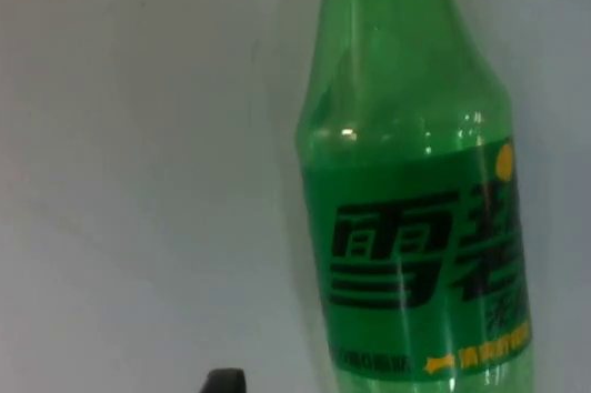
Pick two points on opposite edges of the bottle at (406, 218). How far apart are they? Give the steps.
Physical span: about 6.0 cm
Opposite edges: (310, 227), (518, 208)
Apparent span = sqrt((518 - 310)^2 + (227 - 208)^2) = 209 px
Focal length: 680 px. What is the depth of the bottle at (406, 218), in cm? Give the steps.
Distance = focal length * physical span / apparent span = 680 * 6.0 / 209 = 19.5 cm
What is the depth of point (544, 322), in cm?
24.9
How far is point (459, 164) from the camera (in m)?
0.179
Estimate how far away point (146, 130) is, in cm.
22.5
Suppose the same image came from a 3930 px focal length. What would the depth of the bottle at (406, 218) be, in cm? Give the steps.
Distance = focal length * physical span / apparent span = 3930 * 6.0 / 209 = 112.8 cm
